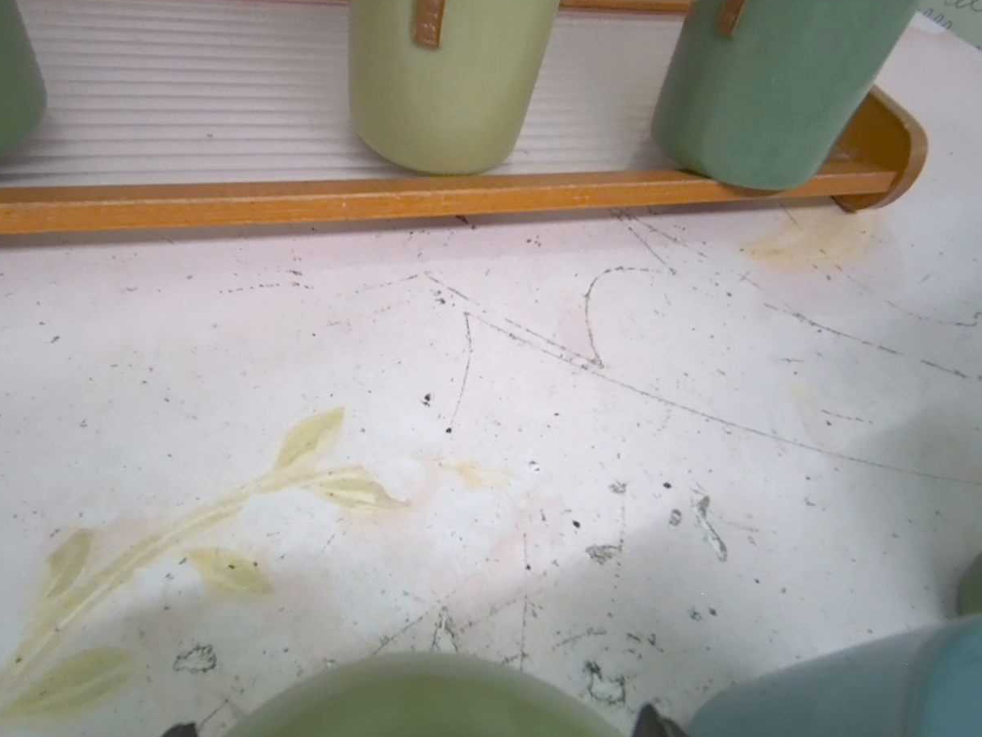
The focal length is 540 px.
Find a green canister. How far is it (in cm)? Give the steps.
Position in the image: (787, 42)
Opposite edges: (684, 24), (865, 94)
Apparent span = √((865 − 684)² + (94 − 24)²) = 194 px
Real span ≈ 7.6 cm
Distance from the camera = focal length × real span / apparent span = 540 × 7.6 / 194 = 21.2 cm
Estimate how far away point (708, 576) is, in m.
0.175
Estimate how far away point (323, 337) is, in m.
0.200
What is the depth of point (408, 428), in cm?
18.6
